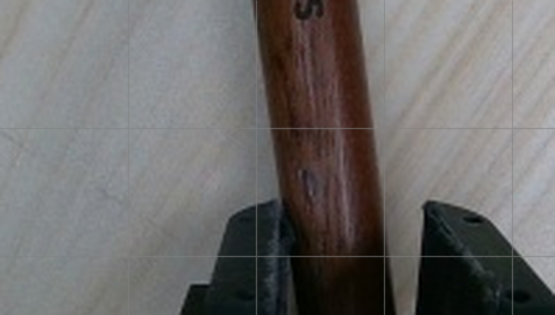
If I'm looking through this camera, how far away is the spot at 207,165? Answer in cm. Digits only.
12.0
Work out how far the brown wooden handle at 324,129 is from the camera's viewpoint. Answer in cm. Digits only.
8.6
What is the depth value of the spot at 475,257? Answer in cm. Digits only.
7.7
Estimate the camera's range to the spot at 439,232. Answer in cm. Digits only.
8.6
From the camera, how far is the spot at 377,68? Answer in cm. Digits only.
11.6
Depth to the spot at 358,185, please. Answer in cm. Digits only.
8.7
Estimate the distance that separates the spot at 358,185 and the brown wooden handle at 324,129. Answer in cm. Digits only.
0.9
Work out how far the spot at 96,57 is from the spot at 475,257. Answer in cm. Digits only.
8.2
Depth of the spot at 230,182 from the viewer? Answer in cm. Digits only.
11.9
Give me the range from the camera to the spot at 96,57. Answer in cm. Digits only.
12.2
